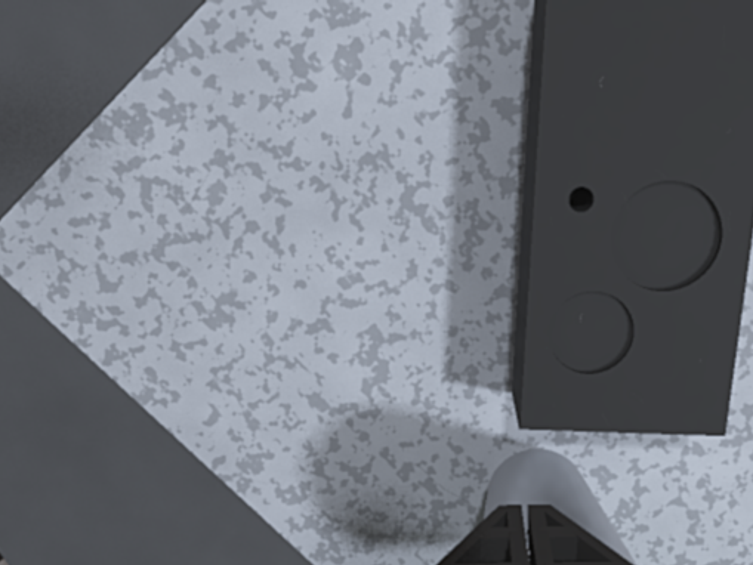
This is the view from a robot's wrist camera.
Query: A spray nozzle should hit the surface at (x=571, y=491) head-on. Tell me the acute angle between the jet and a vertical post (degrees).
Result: 84
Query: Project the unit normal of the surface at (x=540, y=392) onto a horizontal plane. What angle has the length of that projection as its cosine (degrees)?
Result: 90
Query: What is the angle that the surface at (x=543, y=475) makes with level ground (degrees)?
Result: 84
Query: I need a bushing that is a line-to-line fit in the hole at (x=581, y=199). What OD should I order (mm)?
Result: 10
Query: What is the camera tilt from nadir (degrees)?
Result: 13
